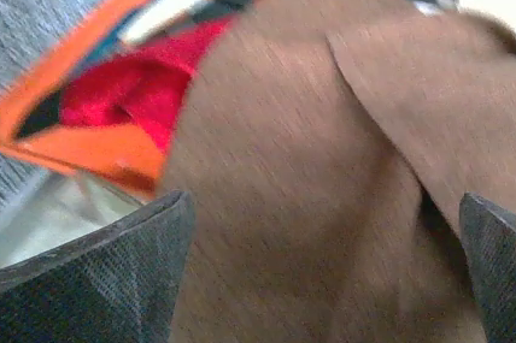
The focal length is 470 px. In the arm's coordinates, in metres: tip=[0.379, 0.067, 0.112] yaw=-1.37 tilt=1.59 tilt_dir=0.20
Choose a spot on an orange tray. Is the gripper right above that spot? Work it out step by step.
Orange tray: at (118, 154)
Where the gripper would land: (307, 292)
Gap right in the picture ≈ -0.120 m
Gap up in the picture ≈ 0.102 m
Picture right, in the arm's axes = (cos(yaw), sin(yaw)) = (cos(-1.37), sin(-1.37)) = (0.199, -0.980)
Picture up, in the arm's axes = (-sin(yaw), cos(yaw)) = (0.980, 0.199)
Move = gap right × picture right + gap up × picture up = -0.120 × (0.199, -0.980) + 0.102 × (0.980, 0.199) = (0.076, 0.138) m
Target = tip + move = (0.379, 0.067) + (0.076, 0.138) = (0.455, 0.205) m
Distance to move = √(0.076² + 0.138²) = 0.158 m
Lined up (within 0.02 m)? 0.158 ≥ 0.02, so no
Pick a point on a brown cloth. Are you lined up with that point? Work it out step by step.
Brown cloth: at (344, 118)
Where the gripper would land: (307, 292)
Gap right in the picture ≈ 0.017 m
Gap up in the picture ≈ 0.081 m
Picture right, in the arm's axes = (cos(yaw), sin(yaw)) = (cos(-1.37), sin(-1.37)) = (0.199, -0.980)
Picture up, in the arm's axes = (-sin(yaw), cos(yaw)) = (0.980, 0.199)
Move = gap right × picture right + gap up × picture up = 0.017 × (0.199, -0.980) + 0.081 × (0.980, 0.199) = (0.083, -0.001) m
Target = tip + move = (0.379, 0.067) + (0.083, -0.001) = (0.462, 0.066) m
Distance to move = √(0.083² + (-0.001)²) = 0.083 m
Lined up (within 0.02 m)? 0.083 ≥ 0.02, so no
